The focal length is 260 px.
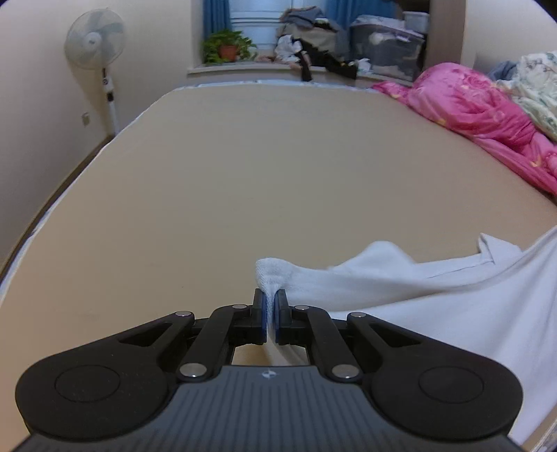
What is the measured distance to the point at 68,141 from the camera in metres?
1.164

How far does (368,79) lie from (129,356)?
200.1cm

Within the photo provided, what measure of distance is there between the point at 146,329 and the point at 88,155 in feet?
6.338

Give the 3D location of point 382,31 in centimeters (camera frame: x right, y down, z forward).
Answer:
(80.1, -153.1, 132.9)

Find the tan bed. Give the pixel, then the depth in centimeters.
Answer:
(279,167), 45.6 centimeters

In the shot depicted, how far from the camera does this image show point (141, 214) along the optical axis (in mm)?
352

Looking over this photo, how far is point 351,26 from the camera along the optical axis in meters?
1.568

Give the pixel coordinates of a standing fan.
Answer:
(96,38)

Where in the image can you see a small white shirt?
(435, 306)

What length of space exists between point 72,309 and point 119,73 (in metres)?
1.771

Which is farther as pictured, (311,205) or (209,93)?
(209,93)

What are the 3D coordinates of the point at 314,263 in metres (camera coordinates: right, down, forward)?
(0.046, 0.029, 0.292)

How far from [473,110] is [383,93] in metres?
0.580

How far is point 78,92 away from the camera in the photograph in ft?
3.583

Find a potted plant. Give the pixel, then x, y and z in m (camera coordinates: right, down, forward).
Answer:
(228,47), at (-0.347, -1.436, 1.537)

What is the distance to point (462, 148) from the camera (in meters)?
0.677

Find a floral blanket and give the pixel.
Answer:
(536, 87)

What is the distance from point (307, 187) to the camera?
0.410 m

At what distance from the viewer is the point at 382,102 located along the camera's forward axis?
97.1cm

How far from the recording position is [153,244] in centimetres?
30.7

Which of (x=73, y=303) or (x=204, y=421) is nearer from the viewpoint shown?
(x=204, y=421)

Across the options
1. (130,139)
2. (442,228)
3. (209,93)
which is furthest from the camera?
(209,93)

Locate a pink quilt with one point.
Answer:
(480, 115)
